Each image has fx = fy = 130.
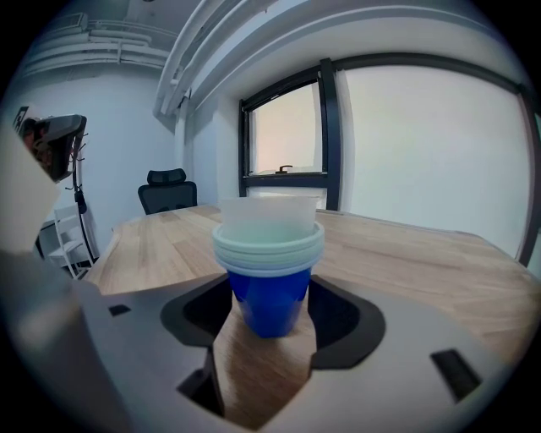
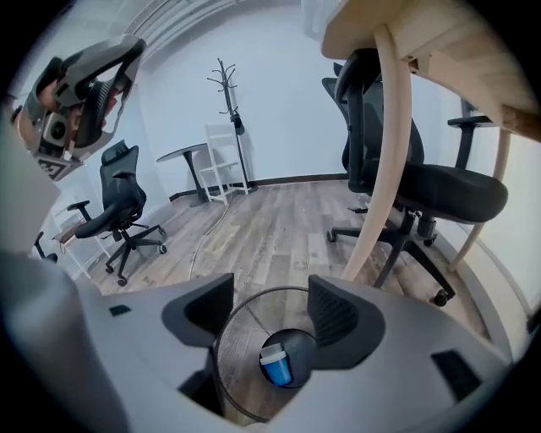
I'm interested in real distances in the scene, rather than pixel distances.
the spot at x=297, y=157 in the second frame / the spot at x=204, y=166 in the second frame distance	1423 millimeters.
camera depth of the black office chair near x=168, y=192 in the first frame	940 millimeters.
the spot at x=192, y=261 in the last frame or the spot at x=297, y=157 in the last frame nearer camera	The spot at x=192, y=261 in the last frame.
